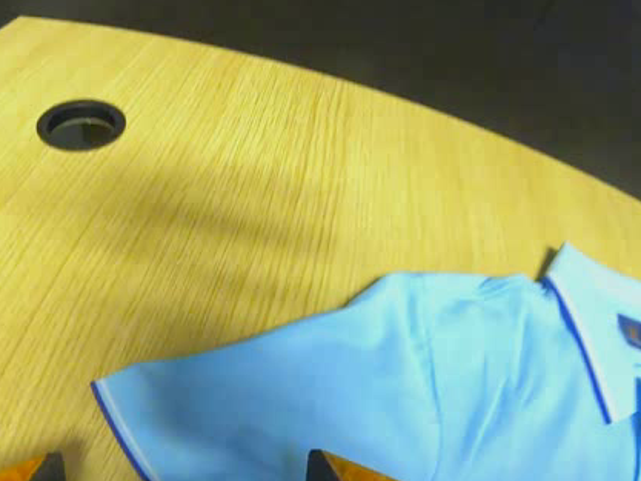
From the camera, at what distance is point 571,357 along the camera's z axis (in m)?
0.25

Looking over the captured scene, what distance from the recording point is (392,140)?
13.66 inches

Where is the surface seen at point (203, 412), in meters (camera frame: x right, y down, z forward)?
(-0.043, 0.077, 0.177)

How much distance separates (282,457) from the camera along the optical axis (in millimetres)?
176

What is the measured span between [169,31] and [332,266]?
0.24 m

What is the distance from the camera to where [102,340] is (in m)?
0.19

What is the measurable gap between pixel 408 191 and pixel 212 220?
132 mm

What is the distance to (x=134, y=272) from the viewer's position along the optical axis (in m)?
0.22

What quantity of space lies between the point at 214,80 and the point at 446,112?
0.19 meters

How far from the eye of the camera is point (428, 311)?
0.24 metres

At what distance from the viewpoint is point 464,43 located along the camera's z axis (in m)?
0.31

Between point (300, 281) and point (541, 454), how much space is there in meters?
0.16

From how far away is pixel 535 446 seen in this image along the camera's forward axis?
0.699ft

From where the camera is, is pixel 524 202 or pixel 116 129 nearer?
pixel 116 129

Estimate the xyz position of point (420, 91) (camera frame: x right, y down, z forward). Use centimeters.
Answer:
(8.4, -13.1, 36.9)

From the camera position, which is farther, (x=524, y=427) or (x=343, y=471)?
(x=524, y=427)

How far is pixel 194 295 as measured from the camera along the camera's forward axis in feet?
0.72

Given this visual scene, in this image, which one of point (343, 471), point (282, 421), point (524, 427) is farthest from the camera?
point (524, 427)

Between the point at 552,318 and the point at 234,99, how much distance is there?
26.3cm

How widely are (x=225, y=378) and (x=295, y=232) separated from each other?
104 mm

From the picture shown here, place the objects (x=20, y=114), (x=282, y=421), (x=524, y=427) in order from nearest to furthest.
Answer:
1. (x=282, y=421)
2. (x=524, y=427)
3. (x=20, y=114)

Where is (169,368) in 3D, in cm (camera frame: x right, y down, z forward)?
(-5.9, 5.9, 18.5)

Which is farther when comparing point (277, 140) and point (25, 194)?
point (277, 140)
